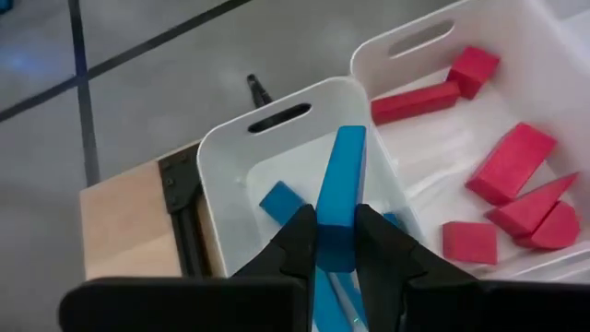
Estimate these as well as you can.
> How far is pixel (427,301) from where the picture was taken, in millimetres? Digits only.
49
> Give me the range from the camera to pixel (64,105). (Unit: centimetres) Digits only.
160.2
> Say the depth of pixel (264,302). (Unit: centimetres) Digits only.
3.5
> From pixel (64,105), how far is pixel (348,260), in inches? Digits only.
79.0
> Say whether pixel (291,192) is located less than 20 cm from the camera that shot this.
Nope.
